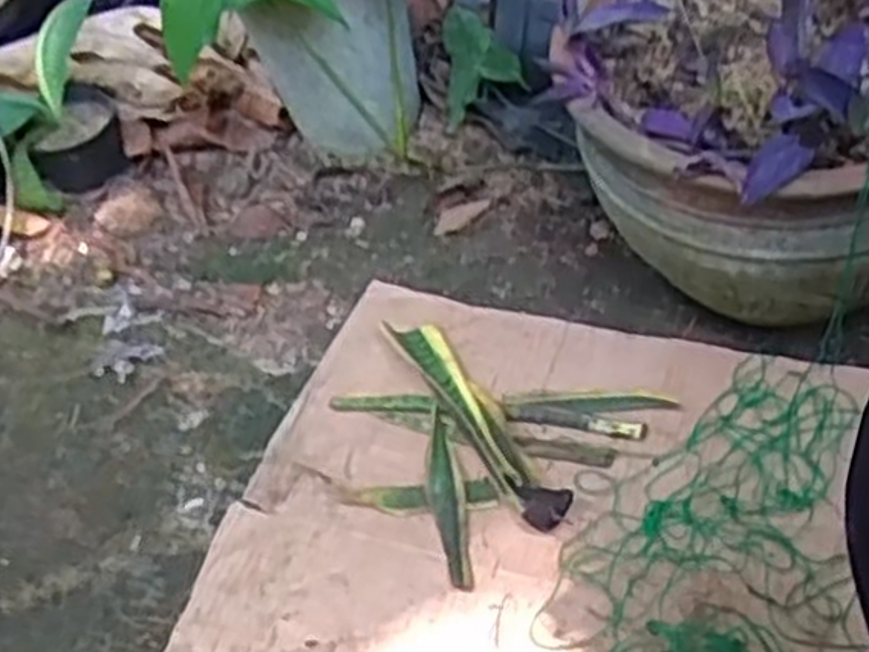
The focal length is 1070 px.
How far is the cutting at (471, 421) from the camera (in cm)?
84.2
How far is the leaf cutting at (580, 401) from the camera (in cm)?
84.4
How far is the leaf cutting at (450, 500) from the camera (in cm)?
79.4
